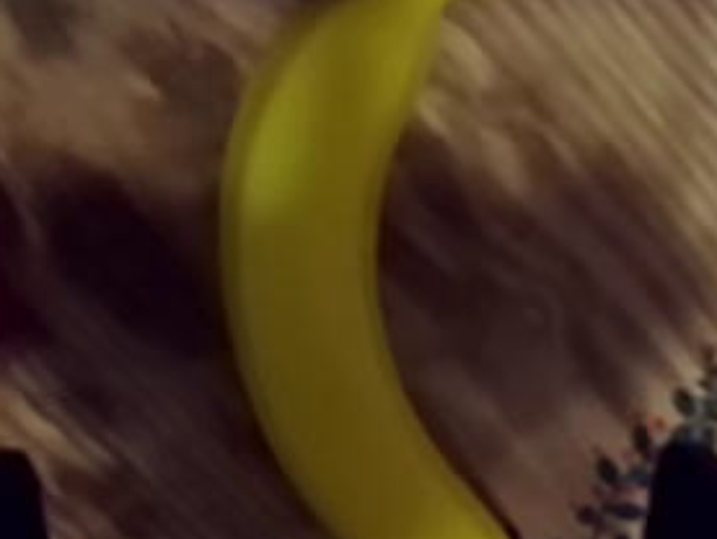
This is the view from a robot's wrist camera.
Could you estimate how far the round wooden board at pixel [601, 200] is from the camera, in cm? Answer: about 22.9 cm
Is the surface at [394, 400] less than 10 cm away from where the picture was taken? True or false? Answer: false
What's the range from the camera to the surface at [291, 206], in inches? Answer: about 7.6 in
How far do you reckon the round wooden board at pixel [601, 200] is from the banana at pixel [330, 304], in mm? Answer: about 74 mm
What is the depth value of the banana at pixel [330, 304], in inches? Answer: about 7.7 in
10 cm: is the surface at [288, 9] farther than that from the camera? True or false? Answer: true
